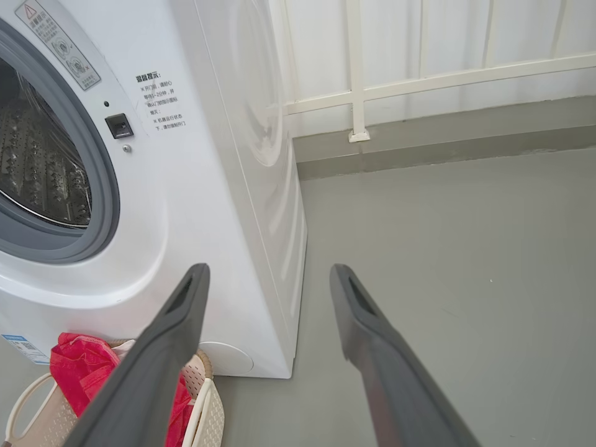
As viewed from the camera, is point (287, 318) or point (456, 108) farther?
point (456, 108)

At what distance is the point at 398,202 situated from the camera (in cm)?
101.7

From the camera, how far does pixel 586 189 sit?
3.032 ft

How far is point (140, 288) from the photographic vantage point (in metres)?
0.413

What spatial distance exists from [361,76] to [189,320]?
1.248 meters

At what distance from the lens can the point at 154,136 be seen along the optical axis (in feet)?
0.931

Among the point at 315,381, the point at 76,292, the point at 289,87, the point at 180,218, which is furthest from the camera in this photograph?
the point at 289,87

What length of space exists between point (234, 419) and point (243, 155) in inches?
17.61

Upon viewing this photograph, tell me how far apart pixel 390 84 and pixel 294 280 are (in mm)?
937

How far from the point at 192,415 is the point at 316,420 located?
22.4 cm

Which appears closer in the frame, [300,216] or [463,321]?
[463,321]

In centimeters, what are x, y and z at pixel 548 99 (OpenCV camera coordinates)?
(94.9, -46.9, 128.8)

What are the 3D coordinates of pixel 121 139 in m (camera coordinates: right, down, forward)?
(-0.186, -0.089, 0.309)

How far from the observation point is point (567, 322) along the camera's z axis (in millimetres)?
588

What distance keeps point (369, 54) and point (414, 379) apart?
4.305 ft

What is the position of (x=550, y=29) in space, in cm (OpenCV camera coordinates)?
(82.1, -63.3, 110.5)

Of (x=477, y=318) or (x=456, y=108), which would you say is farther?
(x=456, y=108)

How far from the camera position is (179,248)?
0.363 metres

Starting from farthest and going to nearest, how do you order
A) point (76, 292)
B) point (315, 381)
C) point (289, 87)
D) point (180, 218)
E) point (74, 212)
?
point (289, 87) → point (74, 212) → point (315, 381) → point (76, 292) → point (180, 218)

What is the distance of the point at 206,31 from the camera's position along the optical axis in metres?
0.289

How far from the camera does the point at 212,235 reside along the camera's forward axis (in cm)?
35.0

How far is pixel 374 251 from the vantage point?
0.835m

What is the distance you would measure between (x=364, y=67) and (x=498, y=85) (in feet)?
1.699
